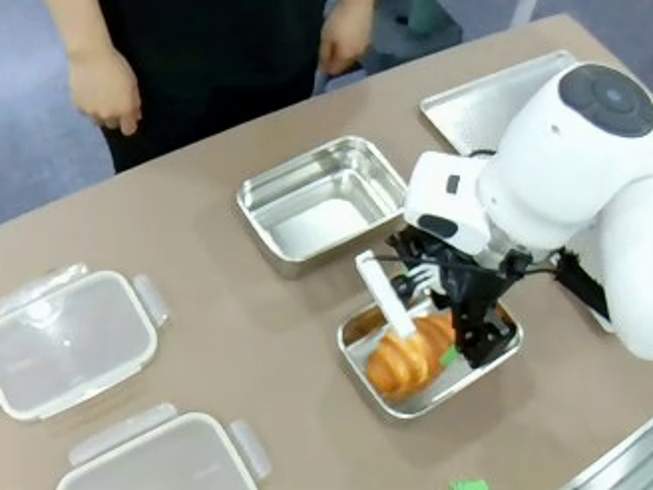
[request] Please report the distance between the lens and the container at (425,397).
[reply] 76.7 centimetres
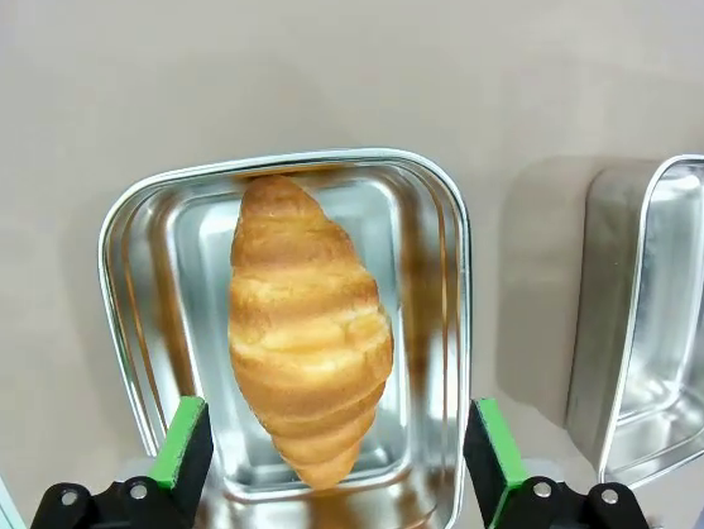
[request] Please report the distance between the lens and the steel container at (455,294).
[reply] 16.8 centimetres
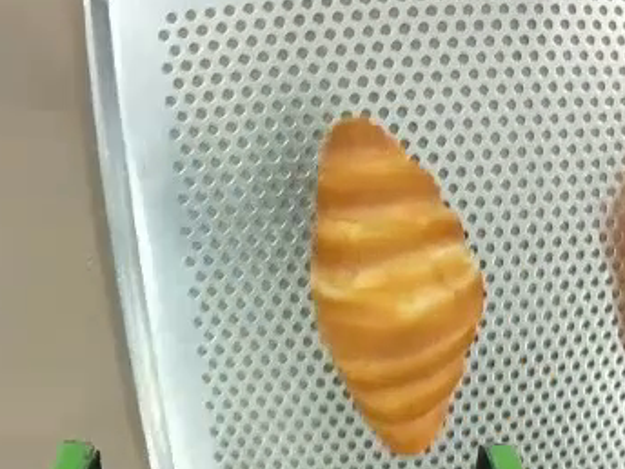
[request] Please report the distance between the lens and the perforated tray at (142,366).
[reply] 28.6 centimetres
